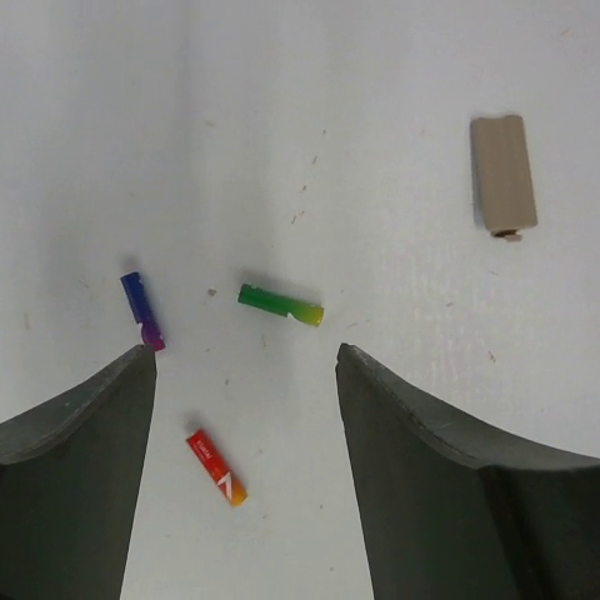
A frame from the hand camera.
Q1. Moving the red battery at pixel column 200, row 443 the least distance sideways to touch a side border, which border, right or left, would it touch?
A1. left

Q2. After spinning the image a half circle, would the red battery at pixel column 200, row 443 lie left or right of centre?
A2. right

